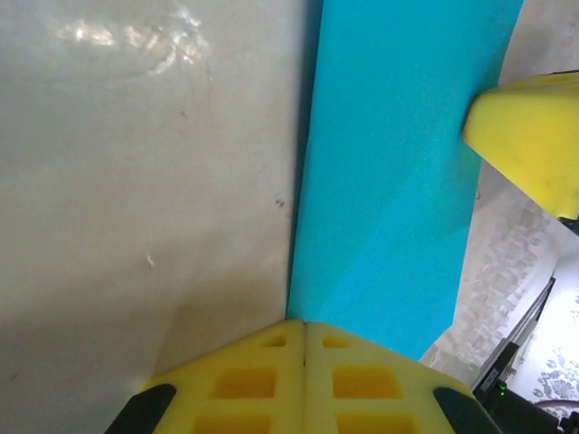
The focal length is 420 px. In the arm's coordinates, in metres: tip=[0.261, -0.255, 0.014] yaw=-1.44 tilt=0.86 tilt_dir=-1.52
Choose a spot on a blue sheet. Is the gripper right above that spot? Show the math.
Blue sheet: pixel (420, 6)
Where the gripper would land: (297, 338)
Error right in the picture ≈ 0.037 m
Error up in the picture ≈ 0.067 m
Picture right, in the arm's axes = (cos(yaw), sin(yaw)) = (cos(-1.44), sin(-1.44)) = (0.130, -0.991)
Picture up, in the arm's axes = (-sin(yaw), cos(yaw)) = (0.991, 0.130)
Move = error right × picture right + error up × picture up = 0.037 × (0.130, -0.991) + 0.067 × (0.991, 0.130) = (0.071, -0.028) m
New position = tip + move = (0.261, -0.255) + (0.071, -0.028) = (0.332, -0.283) m
Distance to move = √(0.071² + (-0.028)²) = 0.076 m
Lined up (within 0.02 m)? 0.076 ≥ 0.02, so no
